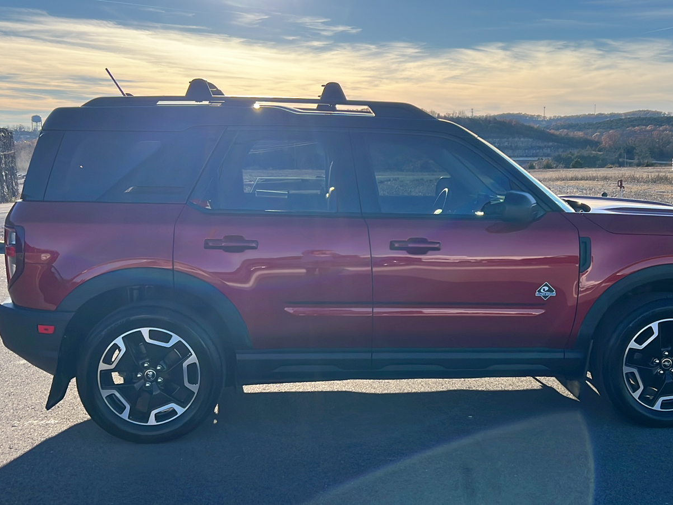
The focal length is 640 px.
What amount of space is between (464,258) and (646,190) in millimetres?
28158

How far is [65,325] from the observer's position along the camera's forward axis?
3839mm

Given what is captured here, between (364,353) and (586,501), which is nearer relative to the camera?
(586,501)

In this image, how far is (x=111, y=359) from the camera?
12.6 feet

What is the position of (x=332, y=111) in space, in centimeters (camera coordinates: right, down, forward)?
(-3, -93, 423)

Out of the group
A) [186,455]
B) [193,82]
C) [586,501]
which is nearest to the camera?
[586,501]

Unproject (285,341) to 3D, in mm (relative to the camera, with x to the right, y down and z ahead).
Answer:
(-305, 535, 3878)

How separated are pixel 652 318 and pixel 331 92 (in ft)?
8.29

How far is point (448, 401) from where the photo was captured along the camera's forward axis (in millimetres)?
4495

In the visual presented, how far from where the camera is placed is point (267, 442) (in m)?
3.85

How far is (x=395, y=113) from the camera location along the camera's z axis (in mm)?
4177

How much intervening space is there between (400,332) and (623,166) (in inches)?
2727

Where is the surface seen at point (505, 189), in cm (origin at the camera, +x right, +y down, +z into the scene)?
(109, -41, 408)

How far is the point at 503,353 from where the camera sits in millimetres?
3918

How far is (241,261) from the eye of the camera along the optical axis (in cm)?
378

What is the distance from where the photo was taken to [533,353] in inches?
154

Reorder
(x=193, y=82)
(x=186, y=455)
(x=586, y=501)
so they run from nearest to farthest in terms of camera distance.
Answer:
(x=586, y=501), (x=186, y=455), (x=193, y=82)

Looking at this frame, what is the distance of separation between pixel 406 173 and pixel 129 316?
196 centimetres

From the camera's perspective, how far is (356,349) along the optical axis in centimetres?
389

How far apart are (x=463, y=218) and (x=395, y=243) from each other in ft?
1.53

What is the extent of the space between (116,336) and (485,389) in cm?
260

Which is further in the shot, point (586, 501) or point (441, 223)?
point (441, 223)

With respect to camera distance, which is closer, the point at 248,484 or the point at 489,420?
the point at 248,484
